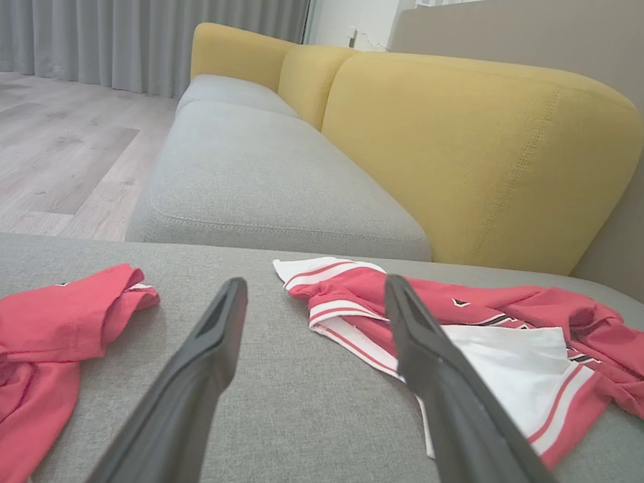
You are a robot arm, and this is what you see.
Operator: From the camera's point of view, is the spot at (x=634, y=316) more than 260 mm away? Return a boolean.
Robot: true
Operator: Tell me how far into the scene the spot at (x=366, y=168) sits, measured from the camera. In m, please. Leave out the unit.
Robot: 1.111
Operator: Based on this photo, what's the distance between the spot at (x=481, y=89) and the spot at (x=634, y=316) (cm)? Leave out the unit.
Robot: 48.5
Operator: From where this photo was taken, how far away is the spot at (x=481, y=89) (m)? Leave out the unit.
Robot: 0.710
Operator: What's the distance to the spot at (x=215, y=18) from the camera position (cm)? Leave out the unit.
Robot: 313.1
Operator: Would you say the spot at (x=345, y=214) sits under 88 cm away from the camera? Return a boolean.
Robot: true
